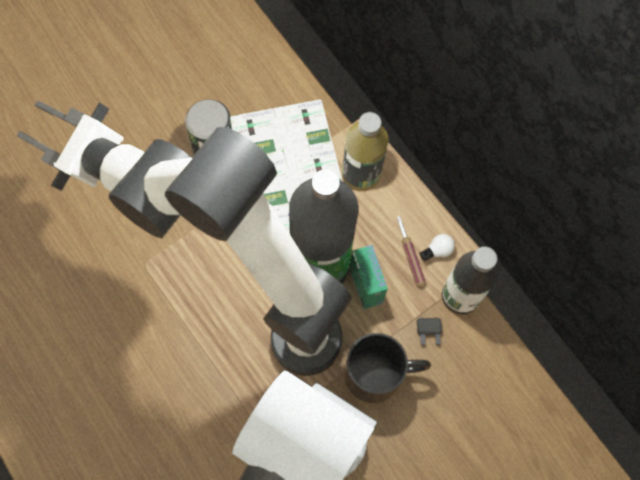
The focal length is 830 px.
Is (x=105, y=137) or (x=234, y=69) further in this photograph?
(x=234, y=69)

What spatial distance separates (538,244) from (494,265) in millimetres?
740

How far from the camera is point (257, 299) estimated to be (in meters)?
1.231

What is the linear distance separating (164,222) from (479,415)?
0.544m

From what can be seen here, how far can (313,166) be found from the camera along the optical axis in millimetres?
1293

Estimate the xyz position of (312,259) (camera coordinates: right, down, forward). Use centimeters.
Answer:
(-1.0, 2.6, 108.8)

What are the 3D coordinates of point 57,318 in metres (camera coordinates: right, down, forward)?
(-0.384, 0.115, 1.216)

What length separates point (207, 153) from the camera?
0.809 meters

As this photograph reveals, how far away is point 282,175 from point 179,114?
0.666 feet

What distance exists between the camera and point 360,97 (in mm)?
2191

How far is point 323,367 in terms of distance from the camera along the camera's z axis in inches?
45.91

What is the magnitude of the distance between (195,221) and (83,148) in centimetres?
24.9

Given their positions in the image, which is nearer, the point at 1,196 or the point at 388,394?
the point at 388,394

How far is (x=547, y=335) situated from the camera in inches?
77.92

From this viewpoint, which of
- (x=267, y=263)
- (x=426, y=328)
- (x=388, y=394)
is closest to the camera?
(x=267, y=263)

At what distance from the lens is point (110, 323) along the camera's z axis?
121.5 centimetres

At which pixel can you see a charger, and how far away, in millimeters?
(429, 328), 1210 millimeters

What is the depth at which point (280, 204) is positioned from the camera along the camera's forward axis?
49.99 inches
